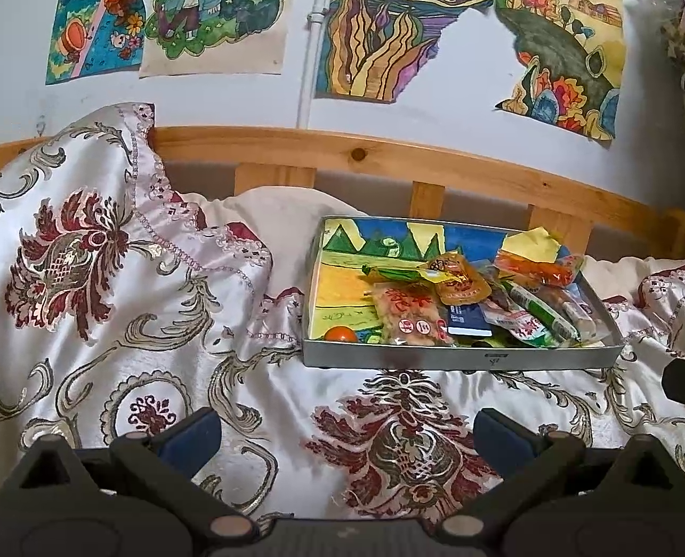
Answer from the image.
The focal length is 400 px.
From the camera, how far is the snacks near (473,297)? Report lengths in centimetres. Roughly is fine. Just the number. 42
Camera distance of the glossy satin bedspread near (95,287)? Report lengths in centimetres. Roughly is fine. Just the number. 30
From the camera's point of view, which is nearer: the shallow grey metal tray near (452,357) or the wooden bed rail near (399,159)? shallow grey metal tray
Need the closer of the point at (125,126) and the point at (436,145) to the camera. point at (125,126)
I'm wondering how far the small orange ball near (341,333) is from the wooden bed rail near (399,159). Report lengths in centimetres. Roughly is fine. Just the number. 29
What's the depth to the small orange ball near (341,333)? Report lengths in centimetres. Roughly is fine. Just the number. 38
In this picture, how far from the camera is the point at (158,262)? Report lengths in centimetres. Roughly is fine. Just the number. 39
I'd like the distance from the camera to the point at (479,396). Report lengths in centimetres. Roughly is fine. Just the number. 34
